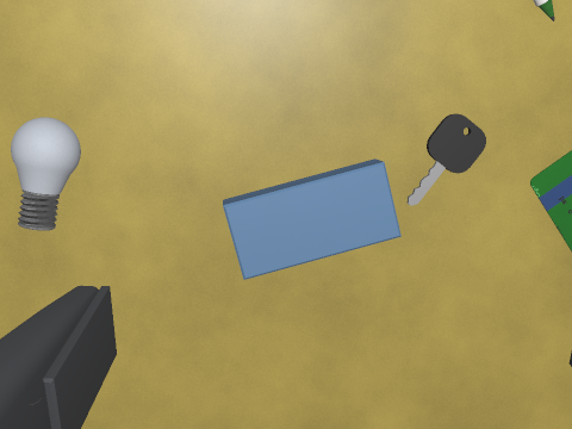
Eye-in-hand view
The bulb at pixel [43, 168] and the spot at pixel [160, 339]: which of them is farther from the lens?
The spot at pixel [160, 339].
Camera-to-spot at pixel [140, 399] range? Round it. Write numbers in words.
Thirty-two centimetres.
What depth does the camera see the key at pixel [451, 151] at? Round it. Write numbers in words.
Thirty-one centimetres.
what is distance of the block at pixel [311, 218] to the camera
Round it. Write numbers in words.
Twenty-nine centimetres.
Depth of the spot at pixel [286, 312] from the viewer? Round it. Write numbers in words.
Thirty-two centimetres.
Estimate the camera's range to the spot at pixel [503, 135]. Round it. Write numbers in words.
Thirty-two centimetres.
